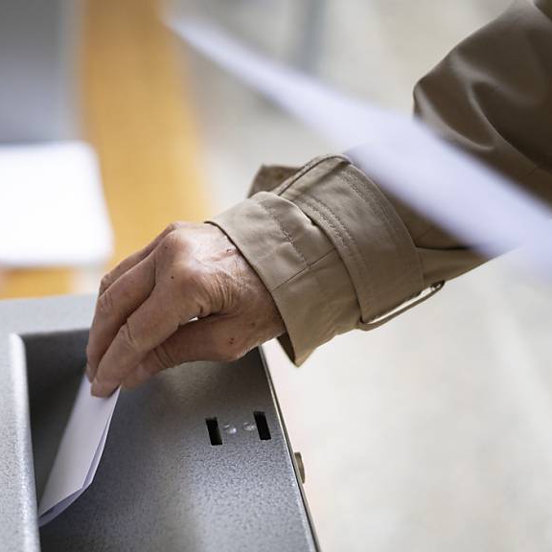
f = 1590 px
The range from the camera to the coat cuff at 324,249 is 1.051 m.
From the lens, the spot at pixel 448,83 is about 1.096 m away.
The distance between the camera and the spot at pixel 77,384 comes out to 1.110 m.
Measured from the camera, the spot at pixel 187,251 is 1.040 m away.
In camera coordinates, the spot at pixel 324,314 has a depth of 1.057 m.
